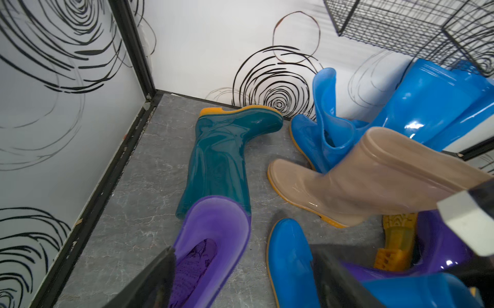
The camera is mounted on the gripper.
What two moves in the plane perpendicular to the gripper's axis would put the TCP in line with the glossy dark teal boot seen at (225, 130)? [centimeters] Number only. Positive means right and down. [-5.0, 5.5]
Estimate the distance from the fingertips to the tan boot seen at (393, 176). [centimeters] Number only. 24.6
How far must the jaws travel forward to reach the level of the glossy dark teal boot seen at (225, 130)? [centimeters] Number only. 35.9
